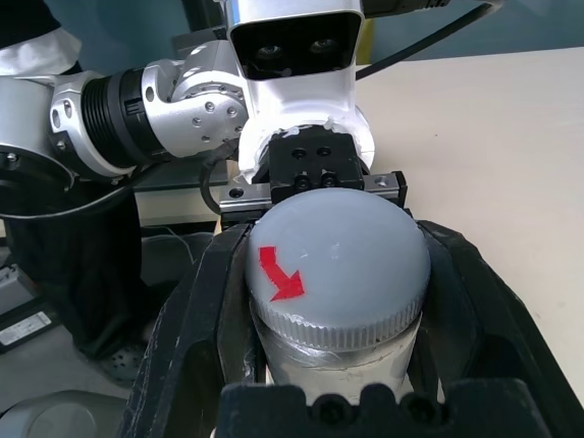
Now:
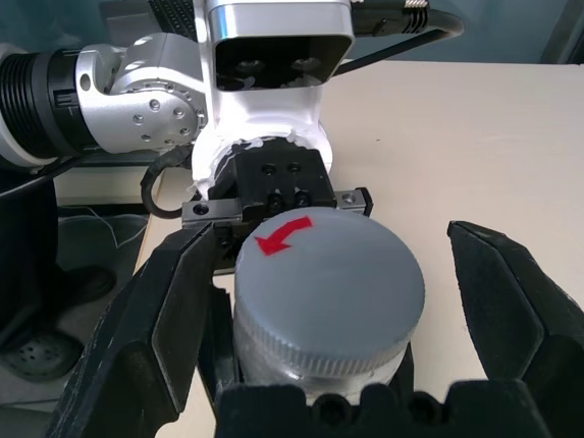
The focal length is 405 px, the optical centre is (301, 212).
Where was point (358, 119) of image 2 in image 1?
[413, 118]
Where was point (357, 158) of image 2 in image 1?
[413, 155]
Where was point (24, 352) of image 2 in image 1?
[116, 360]
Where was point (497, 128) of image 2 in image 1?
[567, 114]
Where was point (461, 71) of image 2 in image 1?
[524, 61]
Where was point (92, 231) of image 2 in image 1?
[171, 249]
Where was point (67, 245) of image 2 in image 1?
[150, 262]
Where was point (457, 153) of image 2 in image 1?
[521, 142]
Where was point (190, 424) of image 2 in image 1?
hidden
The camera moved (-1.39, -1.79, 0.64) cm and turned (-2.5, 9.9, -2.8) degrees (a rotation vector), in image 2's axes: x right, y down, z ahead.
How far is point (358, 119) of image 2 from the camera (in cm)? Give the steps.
In image 1: (413, 118)
Lens distortion: small
Corrected for the turn = (413, 118) rotated by (2.5, -9.9, 2.8) degrees = (346, 106)
Disparity in y = 106 − 119 = -13 px
Pixels from centre = 106 − 212 = -106 px
Depth = (focal length × move down − pixels from centre × move ahead) / disparity = (405 × (-1.79) − (-106) × 0.64) / (-13) = (-724.95 − (-67.84)) / (-13) = -657.11 / (-13) = 50.5 cm
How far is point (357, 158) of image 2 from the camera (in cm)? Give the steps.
In image 1: (413, 155)
Lens distortion: small
Corrected for the turn = (413, 155) rotated by (2.5, -9.9, 2.8) degrees = (344, 143)
Disparity in y = 143 − 158 = -15 px
Pixels from centre = 143 − 212 = -69 px
Depth = (focal length × move down − pixels from centre × move ahead) / disparity = (405 × (-1.79) − (-69) × 0.64) / (-15) = (-724.95 − (-44.16)) / (-15) = -680.79 / (-15) = 45.4 cm
